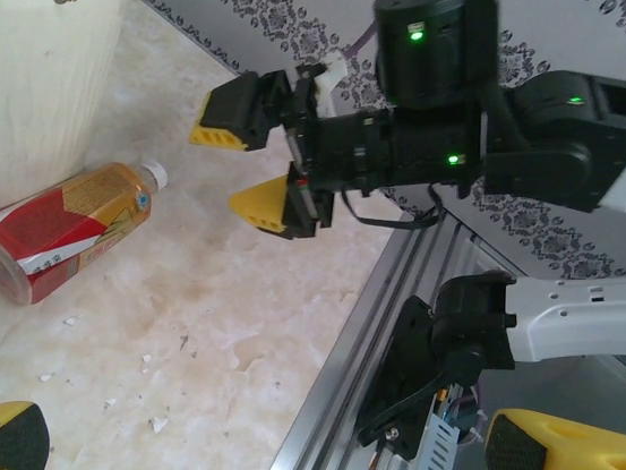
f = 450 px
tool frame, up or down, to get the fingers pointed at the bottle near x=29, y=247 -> down
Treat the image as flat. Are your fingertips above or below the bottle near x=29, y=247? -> below
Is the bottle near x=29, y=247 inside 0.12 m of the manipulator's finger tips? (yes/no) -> no
